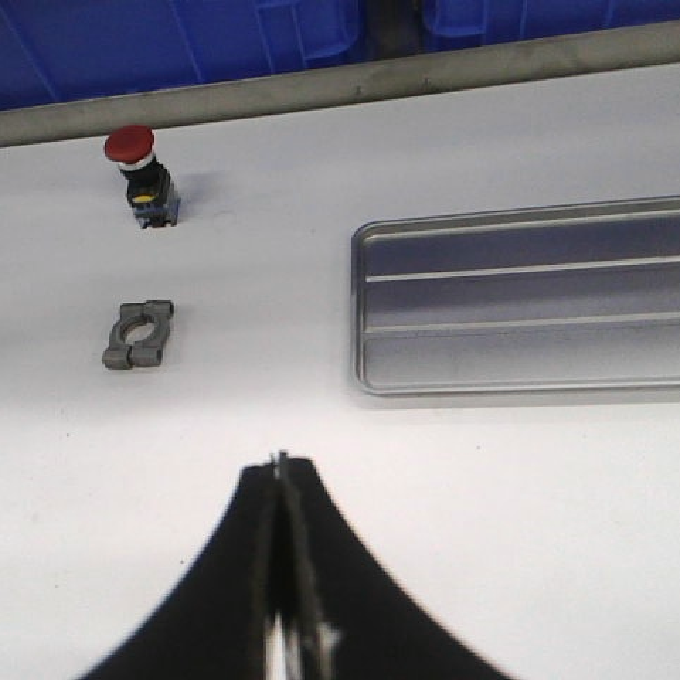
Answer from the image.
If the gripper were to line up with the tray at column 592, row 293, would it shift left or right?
right
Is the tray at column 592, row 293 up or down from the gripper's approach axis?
down
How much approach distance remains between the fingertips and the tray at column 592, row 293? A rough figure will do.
31 centimeters
